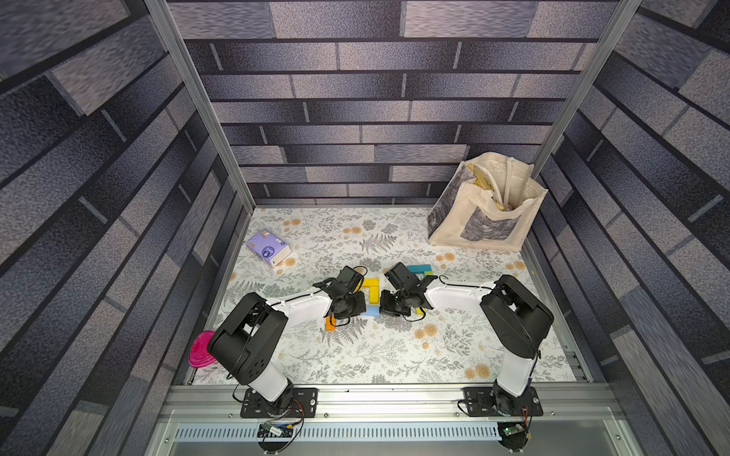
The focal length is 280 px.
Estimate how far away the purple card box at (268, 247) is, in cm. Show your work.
True span ≈ 10.0 cm
Opposite edges: (258, 257), (278, 237)
Apparent span = √((278 - 258)² + (257 - 237)²) = 28 px
Depth = focal length × true span / apparent span = 280 × 10.0 / 28 = 100.0 cm
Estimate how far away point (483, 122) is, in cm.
97.9
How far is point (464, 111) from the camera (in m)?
0.951
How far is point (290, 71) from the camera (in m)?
0.841
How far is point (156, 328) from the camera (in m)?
0.722
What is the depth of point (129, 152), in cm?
63.2
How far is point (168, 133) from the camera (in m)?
0.761
